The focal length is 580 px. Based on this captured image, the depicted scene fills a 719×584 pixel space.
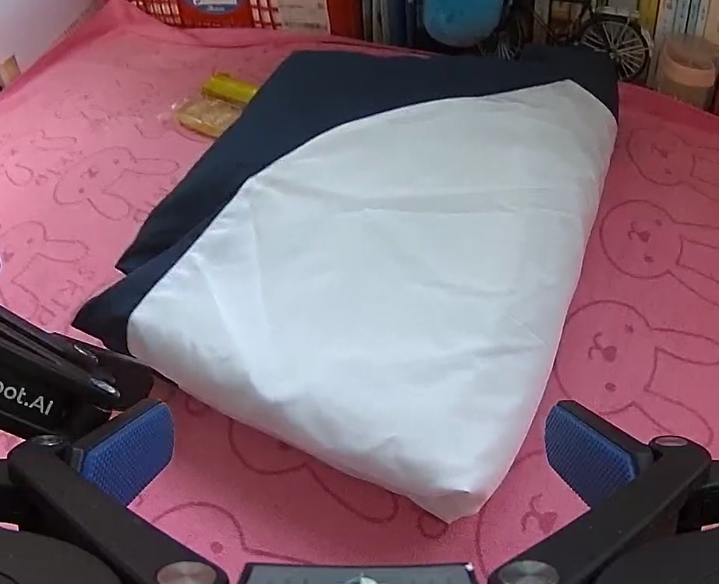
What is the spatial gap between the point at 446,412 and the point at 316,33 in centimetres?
45.1

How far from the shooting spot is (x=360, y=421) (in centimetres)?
21.9

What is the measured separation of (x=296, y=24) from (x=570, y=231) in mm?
396

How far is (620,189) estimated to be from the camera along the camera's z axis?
37.9 centimetres

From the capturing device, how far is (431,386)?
227 millimetres

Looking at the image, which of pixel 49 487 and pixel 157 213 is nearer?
pixel 49 487

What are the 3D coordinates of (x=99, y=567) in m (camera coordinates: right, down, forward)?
(-0.030, 0.032, 0.056)

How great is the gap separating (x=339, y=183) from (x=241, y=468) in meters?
0.155

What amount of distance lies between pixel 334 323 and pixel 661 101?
1.190 feet

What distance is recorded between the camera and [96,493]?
2.86 inches

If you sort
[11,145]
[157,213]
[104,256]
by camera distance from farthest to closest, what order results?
[11,145], [104,256], [157,213]

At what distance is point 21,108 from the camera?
53.9 cm

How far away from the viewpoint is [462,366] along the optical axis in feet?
0.762

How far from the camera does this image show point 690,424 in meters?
0.260

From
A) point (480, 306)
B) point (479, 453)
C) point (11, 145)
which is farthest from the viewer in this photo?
point (11, 145)

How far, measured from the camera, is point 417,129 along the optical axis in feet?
1.071

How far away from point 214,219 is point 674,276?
0.276 metres

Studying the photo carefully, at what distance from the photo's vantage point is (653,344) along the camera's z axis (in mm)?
294

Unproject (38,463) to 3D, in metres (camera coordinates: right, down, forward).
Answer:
(-0.050, 0.027, 0.078)

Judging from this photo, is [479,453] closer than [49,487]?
No

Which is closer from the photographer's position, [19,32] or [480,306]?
[480,306]

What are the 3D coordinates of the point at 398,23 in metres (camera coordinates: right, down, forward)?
(0.036, -0.254, 0.510)

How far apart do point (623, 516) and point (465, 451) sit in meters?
0.142
